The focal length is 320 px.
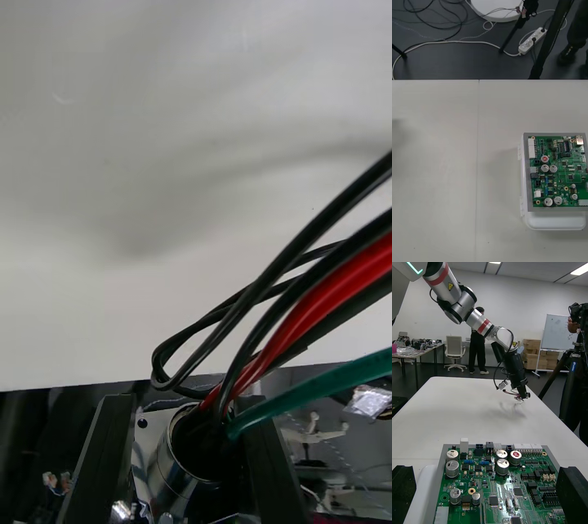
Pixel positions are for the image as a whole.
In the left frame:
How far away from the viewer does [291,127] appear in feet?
0.333

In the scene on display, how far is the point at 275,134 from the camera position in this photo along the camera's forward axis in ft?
0.339

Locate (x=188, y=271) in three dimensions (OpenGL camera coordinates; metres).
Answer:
(-0.002, -0.005, -0.153)

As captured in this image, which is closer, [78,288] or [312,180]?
[312,180]

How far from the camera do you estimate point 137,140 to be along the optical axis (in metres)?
0.106

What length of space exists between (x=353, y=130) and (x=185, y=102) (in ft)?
0.178

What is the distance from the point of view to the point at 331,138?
104 mm

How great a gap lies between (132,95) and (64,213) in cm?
5.8

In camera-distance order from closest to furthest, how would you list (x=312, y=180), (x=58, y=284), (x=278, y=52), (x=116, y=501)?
1. (x=116, y=501)
2. (x=278, y=52)
3. (x=312, y=180)
4. (x=58, y=284)

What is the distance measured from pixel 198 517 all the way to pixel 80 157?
114 millimetres

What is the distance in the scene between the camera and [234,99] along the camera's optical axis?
0.096 m

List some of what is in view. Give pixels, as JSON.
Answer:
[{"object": "wire harness", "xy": [327, 298]}]

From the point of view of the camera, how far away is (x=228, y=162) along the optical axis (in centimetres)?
11.1

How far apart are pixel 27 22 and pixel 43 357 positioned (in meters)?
0.207

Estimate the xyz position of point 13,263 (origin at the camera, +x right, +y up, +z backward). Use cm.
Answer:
(-8.8, -0.2, -15.7)

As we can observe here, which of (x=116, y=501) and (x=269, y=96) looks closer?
(x=116, y=501)

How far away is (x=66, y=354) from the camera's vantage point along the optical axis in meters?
0.224

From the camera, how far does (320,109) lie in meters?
0.097
